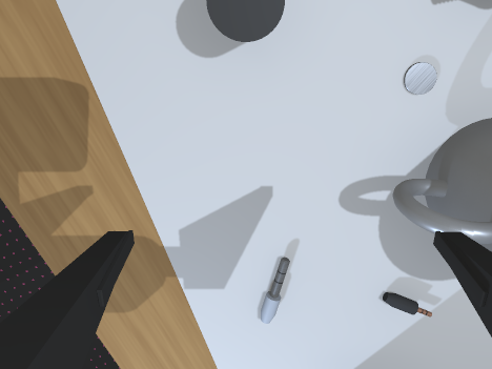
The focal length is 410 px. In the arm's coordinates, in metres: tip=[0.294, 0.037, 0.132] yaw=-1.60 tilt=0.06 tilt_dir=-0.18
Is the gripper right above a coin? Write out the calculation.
Coin: pixel (419, 78)
Going straight down, the gripper lands at: (266, 132)
Offset right in the image: about 0.089 m
Offset up in the image: about 0.034 m
Image right, in the arm's axes = (cos(yaw), sin(yaw)) = (cos(-1.60), sin(-1.60)) = (-0.029, -1.000)
Image up, in the arm's axes = (-sin(yaw), cos(yaw)) = (1.000, -0.029)
Move = offset right * image right + offset up * image up = 0.089 * (-0.029, -1.000) + 0.034 * (1.000, -0.029) = (0.031, -0.090) m
Target = tip + move = (0.294, 0.037) + (0.031, -0.090) = (0.325, -0.053) m
Length of the move = sqrt(0.031^2 + (-0.090)^2) = 0.095 m
Lined up (within 0.02 m)? 0.095 >= 0.02, so no
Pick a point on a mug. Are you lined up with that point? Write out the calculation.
Mug: pixel (473, 188)
Going straight down, the gripper lands at: (266, 132)
Offset right in the image: about 0.105 m
Offset up in the image: about -0.017 m
Image right, in the arm's axes = (cos(yaw), sin(yaw)) = (cos(-1.60), sin(-1.60)) = (-0.029, -1.000)
Image up, in the arm's axes = (-sin(yaw), cos(yaw)) = (1.000, -0.029)
Move = offset right * image right + offset up * image up = 0.105 * (-0.029, -1.000) + (-0.017) * (1.000, -0.029) = (-0.020, -0.105) m
Target = tip + move = (0.294, 0.037) + (-0.020, -0.105) = (0.274, -0.068) m
Length of the move = sqrt((-0.020)^2 + (-0.105)^2) = 0.107 m
Lined up (within 0.02 m)? 0.107 >= 0.02, so no
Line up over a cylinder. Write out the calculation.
Cylinder: pixel (245, 1)
Going straight down, the gripper lands at: (266, 132)
Offset right in the image: about -0.012 m
Offset up in the image: about 0.072 m
Image right, in the arm's axes = (cos(yaw), sin(yaw)) = (cos(-1.60), sin(-1.60)) = (-0.029, -1.000)
Image up, in the arm's axes = (-sin(yaw), cos(yaw)) = (1.000, -0.029)
Move = offset right * image right + offset up * image up = -0.012 * (-0.029, -1.000) + 0.072 * (1.000, -0.029) = (0.072, 0.010) m
Target = tip + move = (0.294, 0.037) + (0.072, 0.010) = (0.366, 0.047) m
Length of the move = sqrt(0.072^2 + 0.010^2) = 0.073 m
Already lined up (within 0.02 m)? 0.073 >= 0.02, so no
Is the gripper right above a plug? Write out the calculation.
Plug: pixel (274, 293)
Going straight down, the gripper lands at: (266, 132)
Offset right in the image: about 0.007 m
Offset up in the image: about -0.110 m
Image right, in the arm's axes = (cos(yaw), sin(yaw)) = (cos(-1.60), sin(-1.60)) = (-0.029, -1.000)
Image up, in the arm's axes = (-sin(yaw), cos(yaw)) = (1.000, -0.029)
Move = offset right * image right + offset up * image up = 0.007 * (-0.029, -1.000) + (-0.110) * (1.000, -0.029) = (-0.110, -0.004) m
Target = tip + move = (0.294, 0.037) + (-0.110, -0.004) = (0.184, 0.033) m
Length of the move = sqrt((-0.110)^2 + (-0.004)^2) = 0.110 m
Lined up (within 0.02 m)? 0.110 >= 0.02, so no
